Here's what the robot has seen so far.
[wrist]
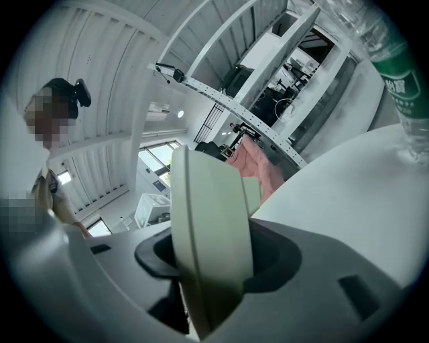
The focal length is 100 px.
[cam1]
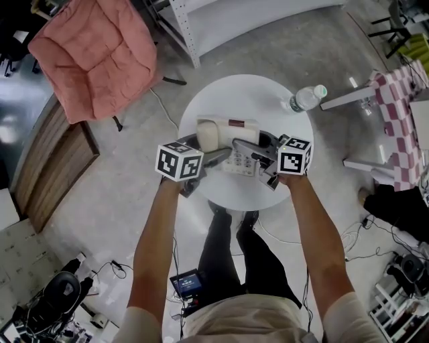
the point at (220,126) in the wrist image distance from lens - 671 cm
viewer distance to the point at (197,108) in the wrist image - 626 cm
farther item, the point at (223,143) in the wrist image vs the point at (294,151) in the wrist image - the point at (223,143) in the wrist image
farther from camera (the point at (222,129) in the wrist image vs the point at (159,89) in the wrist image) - the point at (222,129) in the wrist image
